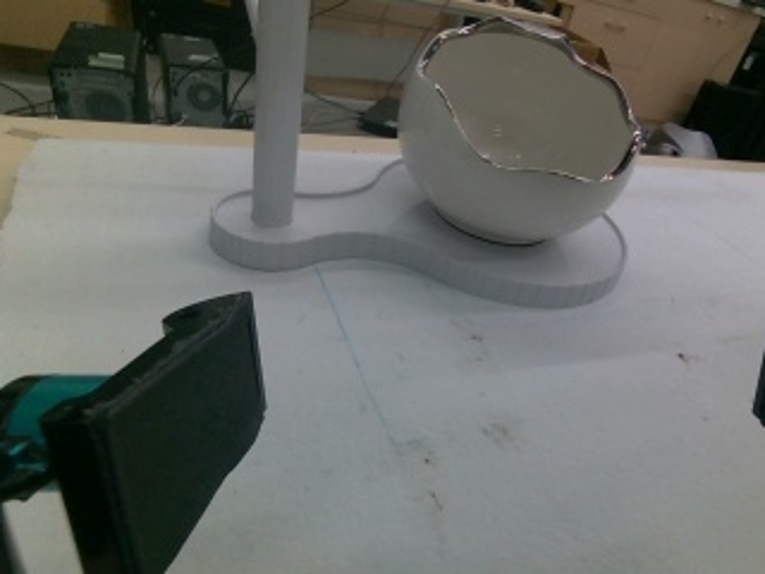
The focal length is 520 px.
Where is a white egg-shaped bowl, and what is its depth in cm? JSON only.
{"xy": [522, 139], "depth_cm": 34.3}
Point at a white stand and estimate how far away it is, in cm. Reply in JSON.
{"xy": [381, 223], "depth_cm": 29.1}
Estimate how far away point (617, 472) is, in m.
0.20
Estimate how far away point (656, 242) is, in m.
0.40
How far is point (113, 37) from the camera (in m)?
1.41
